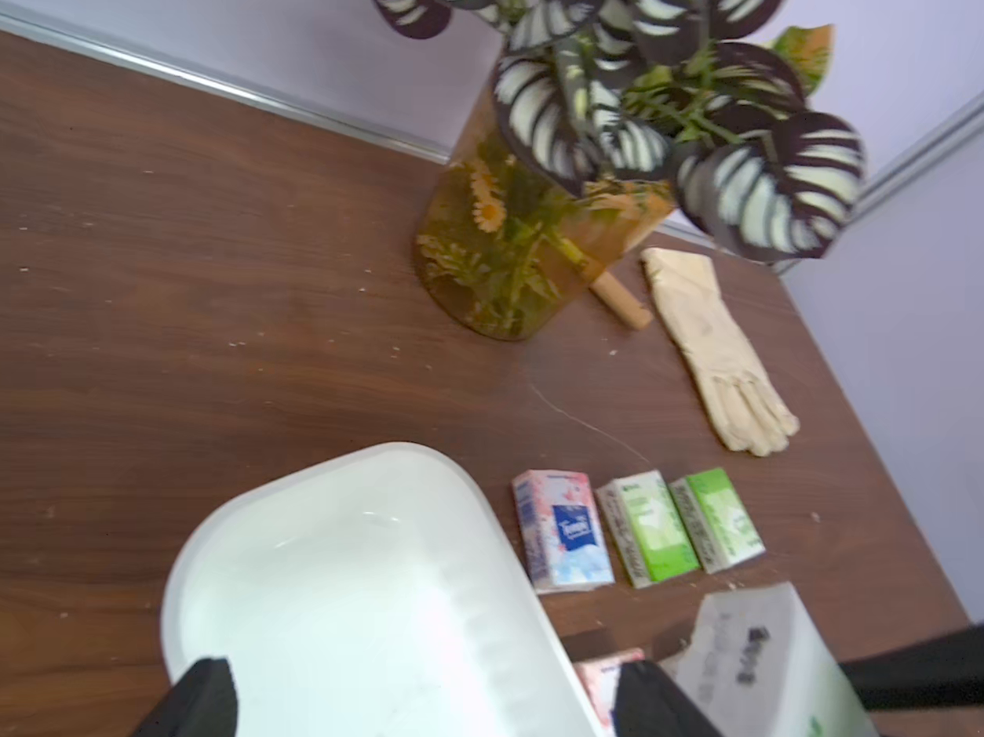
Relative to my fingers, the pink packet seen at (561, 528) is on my right.
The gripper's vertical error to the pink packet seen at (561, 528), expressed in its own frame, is 0.162 m down.
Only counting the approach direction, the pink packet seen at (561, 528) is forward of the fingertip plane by 0.211 m.
